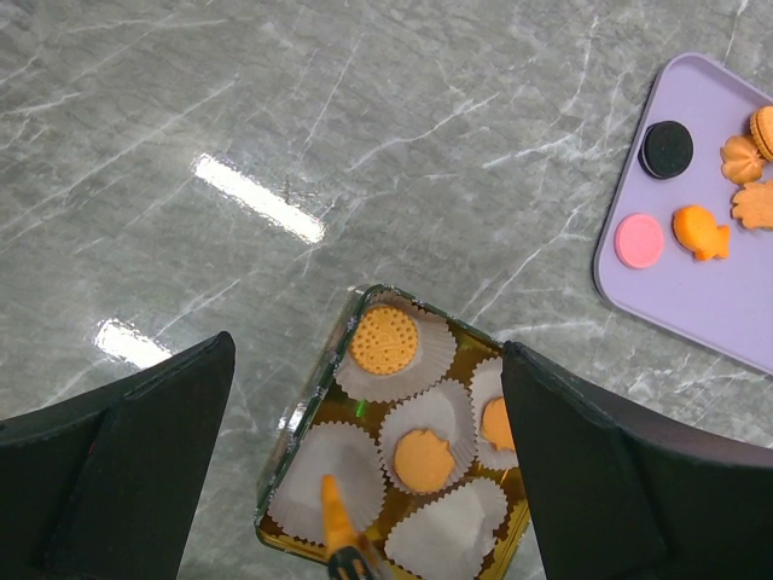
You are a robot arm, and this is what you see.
side shift to align with the purple tray at [715, 302] ... 0.294 m right
left or right from the jaws to the orange fish at [696, 230] ... right
end effector approach offset of the orange fish at [696, 230] ... 0.204 m
the pink disc at [640, 241] left-right relation to gripper ... right
